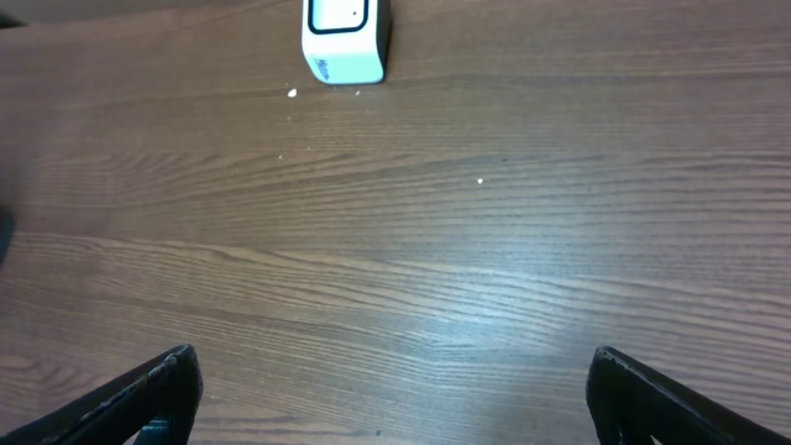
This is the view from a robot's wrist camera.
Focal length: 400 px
**Question:** What distance lies between the small white box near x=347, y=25 and the tips of the gripper? [centimetres]
**Answer:** approx. 42.3 centimetres

